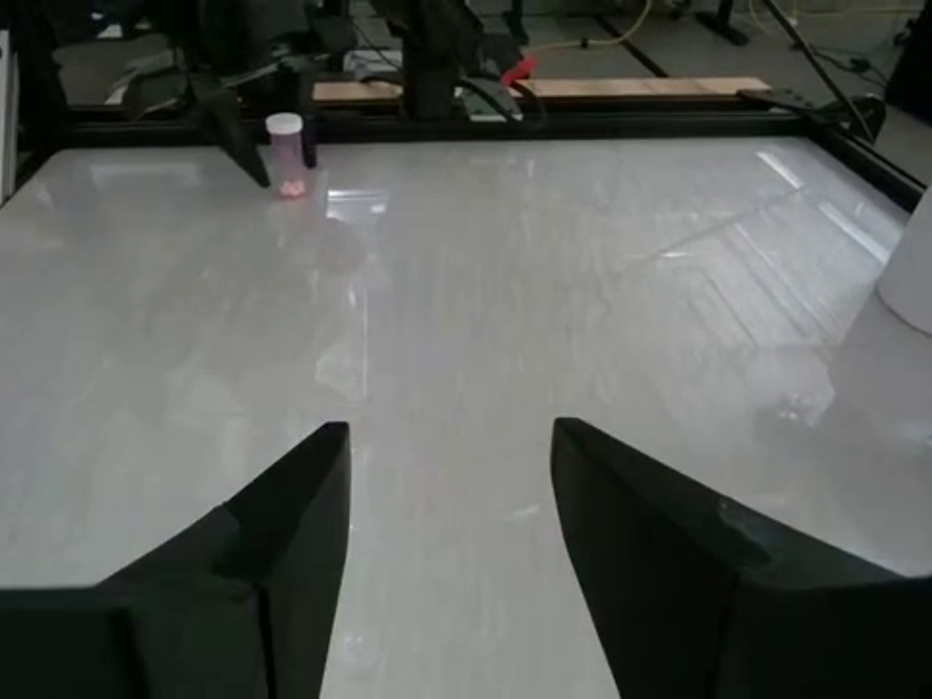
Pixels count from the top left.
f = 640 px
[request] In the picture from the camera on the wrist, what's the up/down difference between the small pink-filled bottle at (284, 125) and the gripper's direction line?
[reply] 4.4 centimeters up.
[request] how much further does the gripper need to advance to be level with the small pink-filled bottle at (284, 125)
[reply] Around 41.4 centimeters.
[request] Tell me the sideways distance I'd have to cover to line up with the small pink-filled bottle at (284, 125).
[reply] 10.2 centimeters left.
